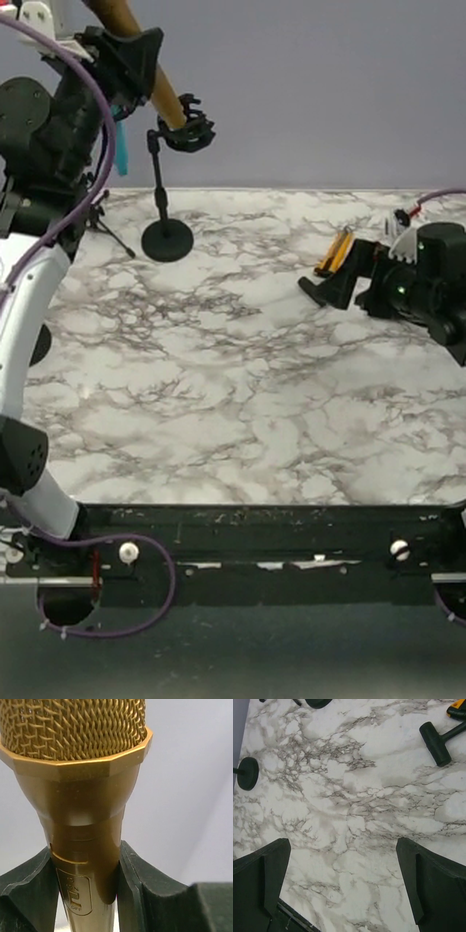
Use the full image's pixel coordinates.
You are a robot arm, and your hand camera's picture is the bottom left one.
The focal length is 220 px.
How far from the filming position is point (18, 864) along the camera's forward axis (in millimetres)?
501

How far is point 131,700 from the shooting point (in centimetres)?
6.9

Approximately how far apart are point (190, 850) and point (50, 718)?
0.95m

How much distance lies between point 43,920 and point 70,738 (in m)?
0.07

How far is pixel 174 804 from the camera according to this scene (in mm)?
726

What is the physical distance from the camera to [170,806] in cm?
71.8

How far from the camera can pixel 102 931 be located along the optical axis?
0.476 feet

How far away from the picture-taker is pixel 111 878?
0.382ft

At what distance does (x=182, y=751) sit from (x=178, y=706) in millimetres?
120

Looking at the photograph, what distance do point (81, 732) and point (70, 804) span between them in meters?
0.03

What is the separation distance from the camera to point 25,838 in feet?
1.57

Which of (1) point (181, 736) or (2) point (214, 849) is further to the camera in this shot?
(2) point (214, 849)

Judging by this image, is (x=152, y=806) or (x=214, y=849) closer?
(x=152, y=806)

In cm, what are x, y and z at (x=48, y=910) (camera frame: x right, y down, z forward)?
(-3.1, 4.3, 9.6)

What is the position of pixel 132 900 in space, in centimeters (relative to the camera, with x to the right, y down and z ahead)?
(0.6, 3.1, 8.1)

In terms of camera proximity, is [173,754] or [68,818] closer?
[68,818]

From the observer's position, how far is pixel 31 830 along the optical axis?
478mm

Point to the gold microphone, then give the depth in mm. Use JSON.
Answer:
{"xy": [73, 764], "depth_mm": 67}
